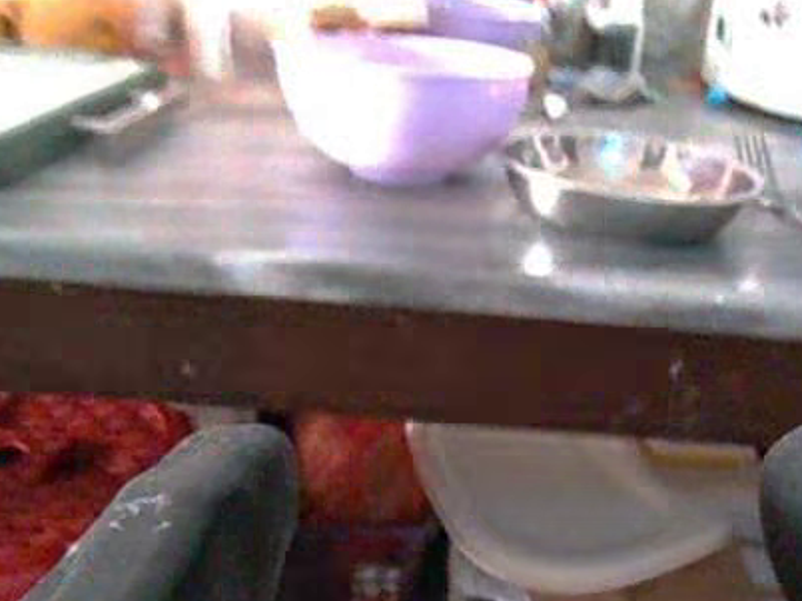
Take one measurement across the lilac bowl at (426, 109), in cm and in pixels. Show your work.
True span ≈ 12.0 cm
Edge pixels: (290, 109), (521, 109)
Span in the image = 521 - 290 = 231 px
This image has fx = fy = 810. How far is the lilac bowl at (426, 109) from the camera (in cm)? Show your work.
Distance from the camera = focal length · true span / span in the image = 810 · 12.0 / 231 = 42.1 cm
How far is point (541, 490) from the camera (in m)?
0.91
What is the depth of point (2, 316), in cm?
35.0
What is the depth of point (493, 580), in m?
0.82
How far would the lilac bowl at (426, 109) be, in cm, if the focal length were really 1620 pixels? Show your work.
Distance from the camera = focal length · true span / span in the image = 1620 · 12.0 / 231 = 84.2 cm
